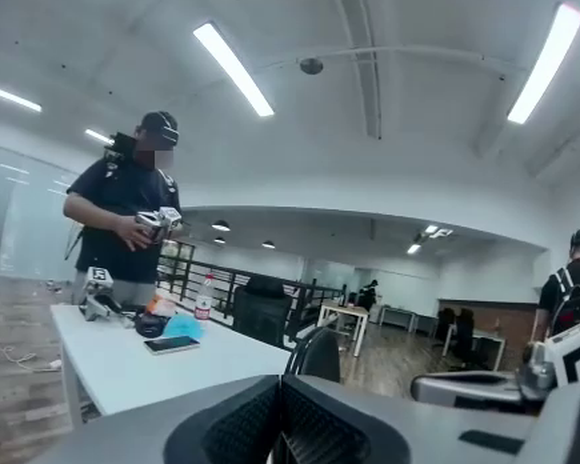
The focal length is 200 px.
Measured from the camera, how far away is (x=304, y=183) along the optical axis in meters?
3.424

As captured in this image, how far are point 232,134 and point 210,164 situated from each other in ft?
3.152

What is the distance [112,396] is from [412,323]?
23.860 feet

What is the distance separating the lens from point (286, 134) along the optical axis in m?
3.611

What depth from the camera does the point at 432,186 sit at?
8.654 ft

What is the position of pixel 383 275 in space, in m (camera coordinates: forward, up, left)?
(6.071, -1.307, -3.014)

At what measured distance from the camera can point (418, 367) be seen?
8.598 feet

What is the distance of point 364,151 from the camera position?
3.155m

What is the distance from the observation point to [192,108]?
3.462m

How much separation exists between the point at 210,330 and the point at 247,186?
3456 millimetres

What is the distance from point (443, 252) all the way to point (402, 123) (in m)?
4.855

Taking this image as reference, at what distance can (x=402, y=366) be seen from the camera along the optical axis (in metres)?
2.631

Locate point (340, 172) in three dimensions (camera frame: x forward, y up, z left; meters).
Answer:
(3.227, 0.962, -0.805)

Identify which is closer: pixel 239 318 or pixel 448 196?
pixel 239 318

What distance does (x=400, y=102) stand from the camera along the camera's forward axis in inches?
96.01

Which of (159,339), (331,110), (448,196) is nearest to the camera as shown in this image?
(159,339)

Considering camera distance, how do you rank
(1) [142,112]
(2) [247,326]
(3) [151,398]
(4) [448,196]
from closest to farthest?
(3) [151,398]
(2) [247,326]
(4) [448,196]
(1) [142,112]

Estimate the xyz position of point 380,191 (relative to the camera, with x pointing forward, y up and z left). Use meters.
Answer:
(2.909, 0.631, -1.332)

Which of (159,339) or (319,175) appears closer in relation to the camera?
(159,339)

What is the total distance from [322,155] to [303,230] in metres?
2.738

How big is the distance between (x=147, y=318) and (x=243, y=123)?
3.868m

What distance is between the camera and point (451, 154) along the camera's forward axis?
2.623 m

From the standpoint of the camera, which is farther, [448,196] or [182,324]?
[448,196]
